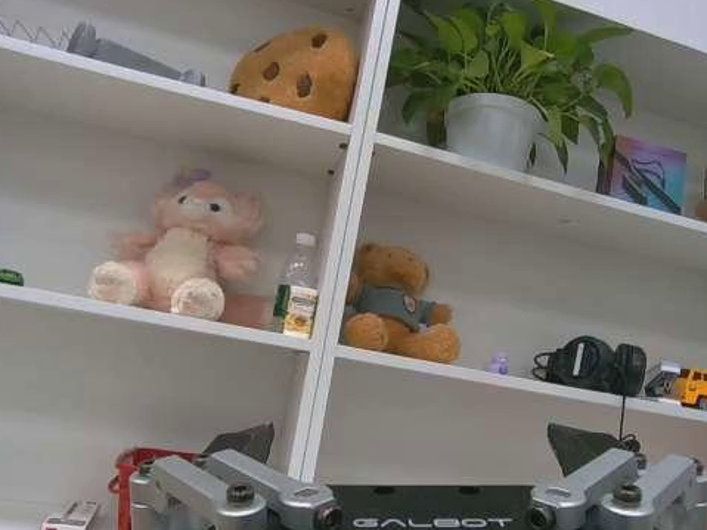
### Camera-to-surface at 636,46 range? (in centimeters)
~110.6 centimeters

### What's the range from the camera to the surface at 52,177? (in centimeters)
~106.5 centimeters

### How far does the surface at 518,427 lie from the point of view of this shot? (in centimeters)
~115.7 centimeters

### If I'm looking through this camera, how far away is the surface at 617,272? (in centimeters)
~125.3 centimeters

